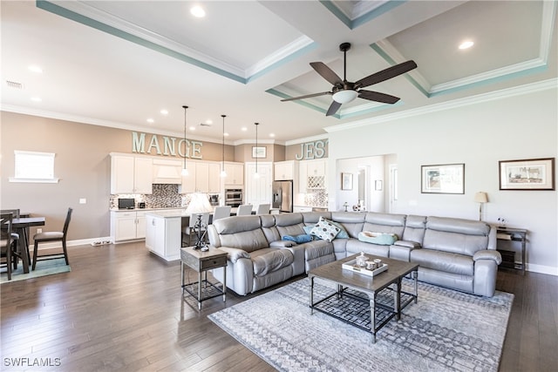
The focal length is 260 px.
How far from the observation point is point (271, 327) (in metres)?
2.62

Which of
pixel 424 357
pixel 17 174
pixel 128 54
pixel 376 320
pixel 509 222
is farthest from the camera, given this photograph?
pixel 17 174

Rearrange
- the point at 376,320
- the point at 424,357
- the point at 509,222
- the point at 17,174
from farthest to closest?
the point at 17,174
the point at 509,222
the point at 376,320
the point at 424,357

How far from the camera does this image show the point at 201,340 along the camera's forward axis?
2414 millimetres

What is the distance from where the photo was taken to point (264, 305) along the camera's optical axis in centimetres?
310

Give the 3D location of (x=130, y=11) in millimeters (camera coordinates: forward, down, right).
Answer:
(2699, -1835, -1564)

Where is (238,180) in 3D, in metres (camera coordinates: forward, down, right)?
(9.07, -0.18, -1.43)

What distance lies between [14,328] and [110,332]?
38.9 inches

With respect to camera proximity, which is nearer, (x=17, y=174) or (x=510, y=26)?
(x=510, y=26)

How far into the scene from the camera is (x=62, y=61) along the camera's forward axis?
11.5ft

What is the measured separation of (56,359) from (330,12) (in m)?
3.94

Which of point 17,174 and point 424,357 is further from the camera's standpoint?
point 17,174

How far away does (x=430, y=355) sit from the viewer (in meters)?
2.19

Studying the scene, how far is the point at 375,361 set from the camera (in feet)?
6.93

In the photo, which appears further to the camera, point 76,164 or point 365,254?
point 76,164

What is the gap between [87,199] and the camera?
6.41m

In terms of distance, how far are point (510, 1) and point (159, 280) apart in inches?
216

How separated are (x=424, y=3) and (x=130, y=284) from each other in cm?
491

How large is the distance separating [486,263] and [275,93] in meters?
4.10

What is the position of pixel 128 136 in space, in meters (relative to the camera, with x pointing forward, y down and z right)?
(7.09, -1.37, -4.16)

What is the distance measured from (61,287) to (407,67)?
5.24 meters

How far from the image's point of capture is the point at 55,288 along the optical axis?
3576 mm

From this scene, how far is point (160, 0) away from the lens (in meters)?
2.53
